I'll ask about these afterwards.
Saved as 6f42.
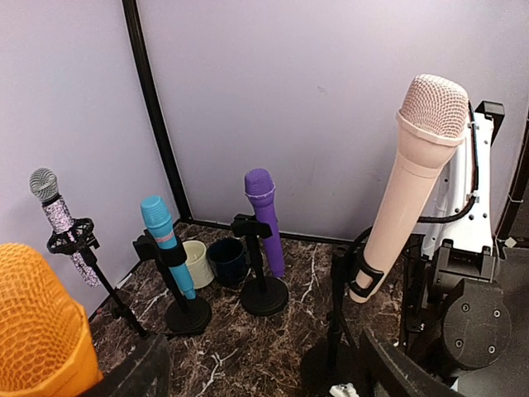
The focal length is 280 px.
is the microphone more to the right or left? right
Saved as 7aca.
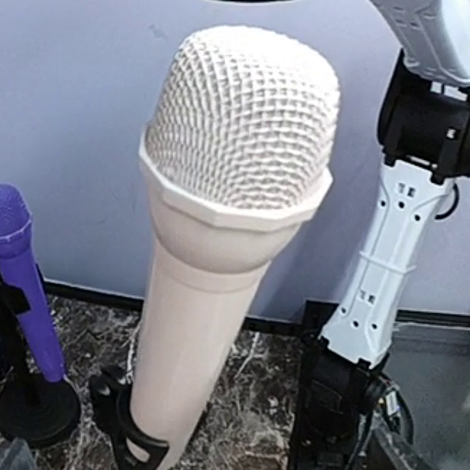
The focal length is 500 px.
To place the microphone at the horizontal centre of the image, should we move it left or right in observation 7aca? right
